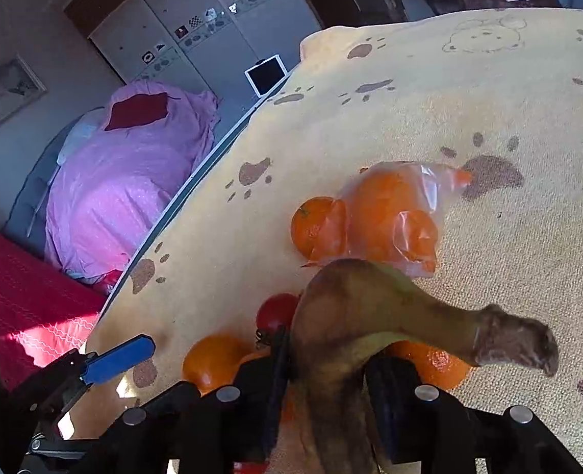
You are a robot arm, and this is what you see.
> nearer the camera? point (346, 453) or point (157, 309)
point (346, 453)
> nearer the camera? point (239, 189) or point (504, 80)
point (504, 80)
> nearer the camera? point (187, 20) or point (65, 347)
point (65, 347)
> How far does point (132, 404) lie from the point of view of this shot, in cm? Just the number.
22.1
